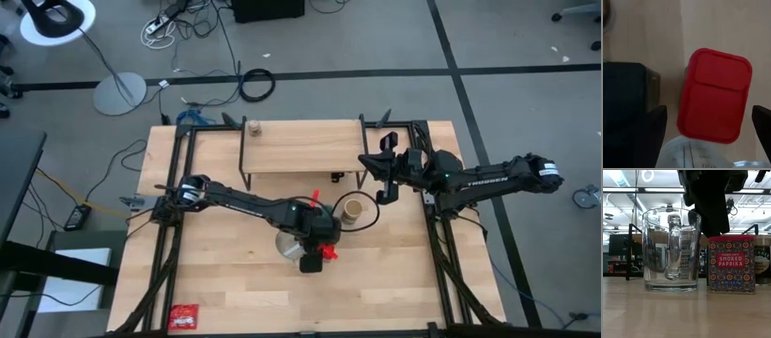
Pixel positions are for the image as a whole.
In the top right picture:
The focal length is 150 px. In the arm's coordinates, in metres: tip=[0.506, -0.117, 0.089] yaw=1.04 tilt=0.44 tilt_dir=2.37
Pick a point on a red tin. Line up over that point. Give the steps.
Red tin: pixel (714, 95)
Where the gripper would land: (710, 111)
Offset right in the image ≈ 0.003 m
Offset up in the image ≈ 0.012 m
Image right, in the arm's axes = (cos(yaw), sin(yaw)) = (cos(1.04), sin(1.04)) = (0.506, 0.862)
Image up, in the arm's axes = (-sin(yaw), cos(yaw)) = (-0.862, 0.506)
Move = offset right × image right + offset up × image up = 0.003 × (0.506, 0.862) + 0.012 × (-0.862, 0.506) = (-0.009, 0.009) m
New position = tip + move = (0.506, -0.117) + (-0.009, 0.009) = (0.497, -0.108) m
Length of the move = √((-0.009)² + 0.009²) = 0.013 m
Lined up before moving (within 0.02 m)? 0.013 < 0.02, so yes
